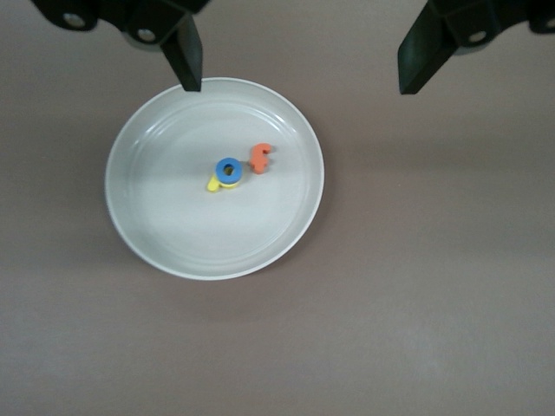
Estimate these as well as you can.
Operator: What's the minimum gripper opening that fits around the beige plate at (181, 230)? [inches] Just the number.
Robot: 7.8
